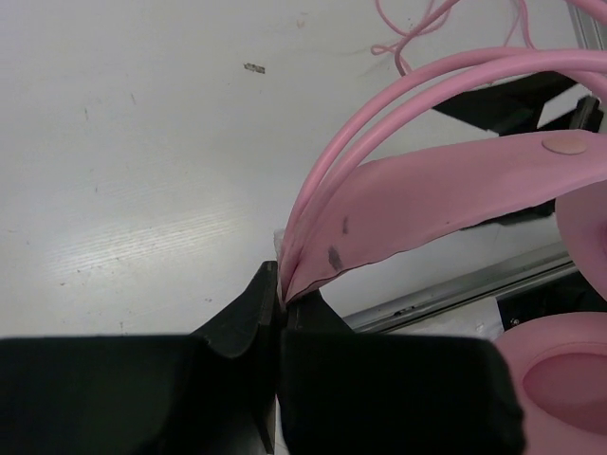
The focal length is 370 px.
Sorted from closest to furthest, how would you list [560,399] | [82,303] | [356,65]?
[560,399] < [82,303] < [356,65]

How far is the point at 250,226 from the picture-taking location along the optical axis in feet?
1.743

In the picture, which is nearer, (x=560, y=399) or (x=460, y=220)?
(x=460, y=220)

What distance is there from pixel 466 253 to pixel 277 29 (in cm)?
44.7

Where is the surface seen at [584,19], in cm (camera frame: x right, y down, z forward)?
(49.0, -36.9, 64.4)

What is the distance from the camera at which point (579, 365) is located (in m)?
0.175

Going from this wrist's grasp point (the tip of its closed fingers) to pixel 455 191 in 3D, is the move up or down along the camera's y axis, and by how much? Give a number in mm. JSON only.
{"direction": "up", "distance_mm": 28}

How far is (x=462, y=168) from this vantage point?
0.112 meters

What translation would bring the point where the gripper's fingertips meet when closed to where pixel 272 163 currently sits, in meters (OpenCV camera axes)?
(-0.039, -0.114, 0.390)

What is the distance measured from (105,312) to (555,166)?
0.530m

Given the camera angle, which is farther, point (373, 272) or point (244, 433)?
point (373, 272)

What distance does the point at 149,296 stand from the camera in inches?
19.87

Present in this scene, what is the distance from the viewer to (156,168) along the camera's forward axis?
0.512 metres

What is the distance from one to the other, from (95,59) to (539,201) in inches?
22.78

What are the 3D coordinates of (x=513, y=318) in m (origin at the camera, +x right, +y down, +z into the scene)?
(0.330, 0.137, 0.580)

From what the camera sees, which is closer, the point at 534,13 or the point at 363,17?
the point at 363,17

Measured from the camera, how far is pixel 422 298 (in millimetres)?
571

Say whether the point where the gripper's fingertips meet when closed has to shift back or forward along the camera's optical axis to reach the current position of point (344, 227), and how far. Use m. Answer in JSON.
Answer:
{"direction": "back", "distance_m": 0.040}

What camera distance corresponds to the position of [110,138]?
0.503 meters

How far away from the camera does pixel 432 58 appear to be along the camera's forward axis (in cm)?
58.9

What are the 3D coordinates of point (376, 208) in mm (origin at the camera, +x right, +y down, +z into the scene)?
(21, -7, 111)

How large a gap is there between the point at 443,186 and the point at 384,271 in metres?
0.465

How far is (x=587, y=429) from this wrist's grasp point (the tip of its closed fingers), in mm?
141

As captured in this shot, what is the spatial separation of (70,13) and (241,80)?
0.241m

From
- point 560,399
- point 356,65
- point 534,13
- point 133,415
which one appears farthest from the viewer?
point 534,13

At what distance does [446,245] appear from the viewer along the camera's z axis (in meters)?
0.580

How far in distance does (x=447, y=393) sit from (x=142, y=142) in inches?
21.64
